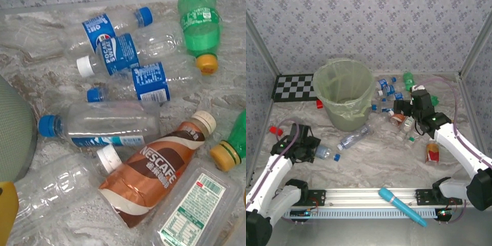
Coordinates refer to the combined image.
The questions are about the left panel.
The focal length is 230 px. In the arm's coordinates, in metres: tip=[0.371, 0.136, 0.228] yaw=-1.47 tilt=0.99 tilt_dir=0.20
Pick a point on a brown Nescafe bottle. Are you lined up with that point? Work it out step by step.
Brown Nescafe bottle: at (154, 174)
Spot straight below the gripper: (157, 221)
Offset right in the image: about 0.001 m
Offset up in the image: about 0.043 m
Image right, in the arm's axes = (cos(yaw), sin(yaw)) = (cos(-1.47), sin(-1.47)) = (0.101, -0.995)
Image up, in the arm's axes = (-sin(yaw), cos(yaw)) = (0.995, 0.101)
Move = offset right * image right + offset up * image up = 0.001 * (0.101, -0.995) + 0.043 * (0.995, 0.101) = (0.043, 0.003) m
New position = tip + move = (0.371, 0.136) + (0.043, 0.003) = (0.414, 0.139) m
Length of the move = sqrt(0.043^2 + 0.003^2) = 0.043 m
Lined up (within 0.02 m)? 0.043 >= 0.02, so no
